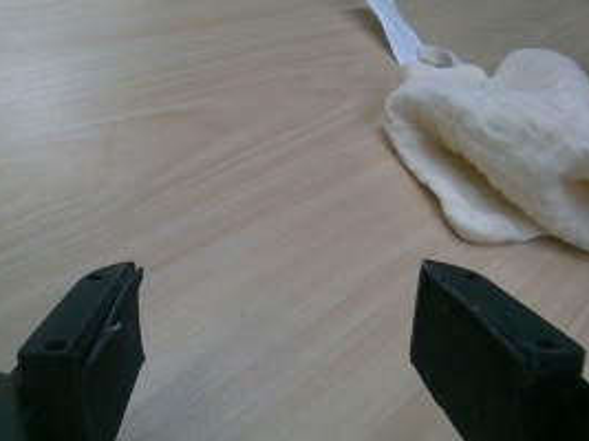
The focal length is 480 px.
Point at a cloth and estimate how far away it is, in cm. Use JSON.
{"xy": [539, 162], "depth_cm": 20.6}
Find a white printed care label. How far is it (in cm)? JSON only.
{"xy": [404, 42], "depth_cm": 31.2}
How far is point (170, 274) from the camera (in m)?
0.164
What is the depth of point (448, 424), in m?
0.153
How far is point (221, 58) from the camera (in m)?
0.254
